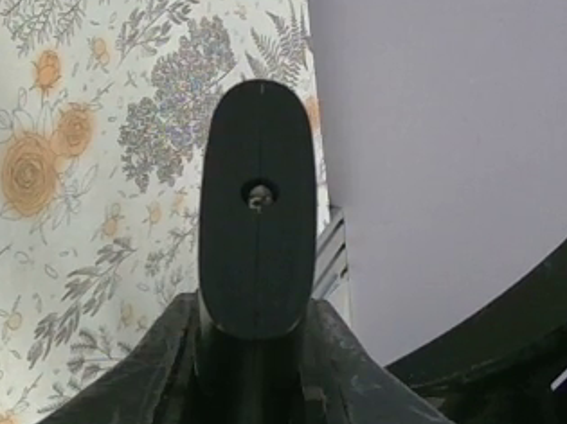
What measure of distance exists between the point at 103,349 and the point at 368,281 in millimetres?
434

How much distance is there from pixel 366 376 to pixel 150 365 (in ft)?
0.094

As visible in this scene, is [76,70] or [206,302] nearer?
[206,302]

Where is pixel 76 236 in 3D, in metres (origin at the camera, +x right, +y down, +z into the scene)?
(-0.119, 0.014, 0.441)

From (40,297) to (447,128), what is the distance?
17.38 inches

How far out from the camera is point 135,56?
47.6cm

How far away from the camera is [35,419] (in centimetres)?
42.6

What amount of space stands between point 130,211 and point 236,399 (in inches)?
15.53

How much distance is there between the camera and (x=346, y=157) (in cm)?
79.1

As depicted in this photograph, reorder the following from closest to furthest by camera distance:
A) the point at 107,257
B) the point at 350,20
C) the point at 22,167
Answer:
the point at 22,167
the point at 107,257
the point at 350,20

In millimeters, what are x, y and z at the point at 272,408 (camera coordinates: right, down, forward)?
(-2, 27, 107)

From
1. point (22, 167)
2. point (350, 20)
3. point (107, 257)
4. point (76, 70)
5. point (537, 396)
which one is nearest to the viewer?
point (537, 396)

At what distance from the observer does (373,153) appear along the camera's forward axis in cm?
77.5

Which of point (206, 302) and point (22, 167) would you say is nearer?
point (206, 302)

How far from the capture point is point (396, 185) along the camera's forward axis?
784 millimetres

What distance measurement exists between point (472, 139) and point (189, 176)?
11.93 inches

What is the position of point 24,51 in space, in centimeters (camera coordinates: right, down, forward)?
(-13.2, -8.2, 39.0)

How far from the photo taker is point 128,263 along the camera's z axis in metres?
0.490

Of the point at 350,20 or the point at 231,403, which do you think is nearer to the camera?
the point at 231,403

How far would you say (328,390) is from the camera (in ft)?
0.309

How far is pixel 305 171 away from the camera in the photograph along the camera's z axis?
0.101m

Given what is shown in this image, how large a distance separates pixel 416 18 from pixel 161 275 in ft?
1.108

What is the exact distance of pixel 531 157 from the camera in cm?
71.2
